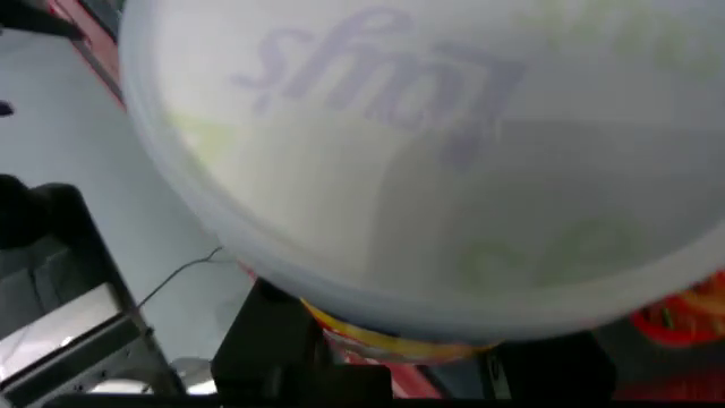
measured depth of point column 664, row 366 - 31 cm
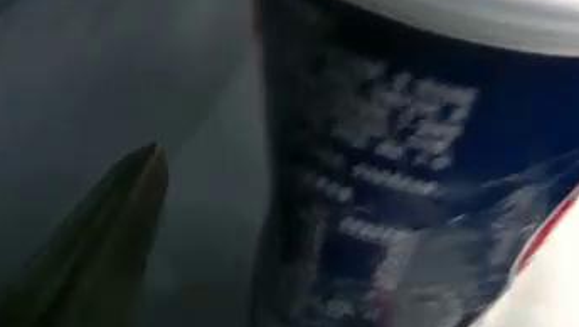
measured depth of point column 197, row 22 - 38 cm
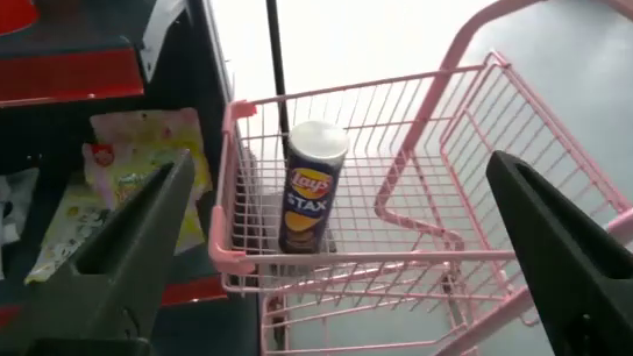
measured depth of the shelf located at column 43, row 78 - 34 cm
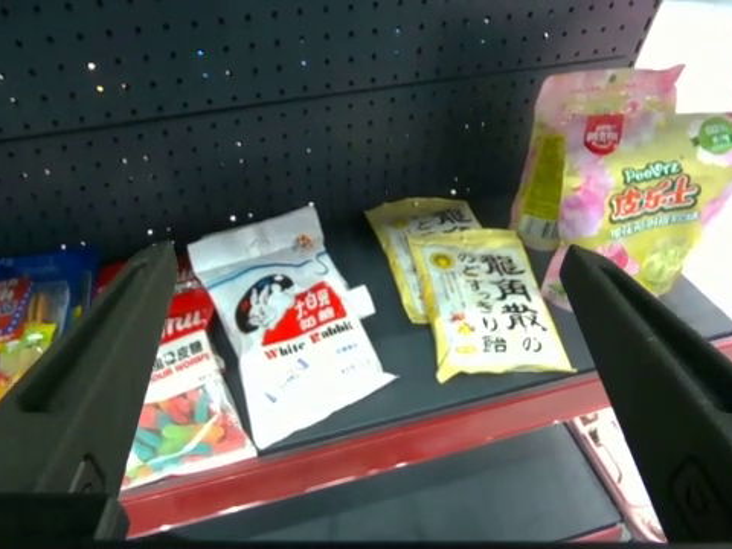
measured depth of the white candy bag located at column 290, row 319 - 48 cm
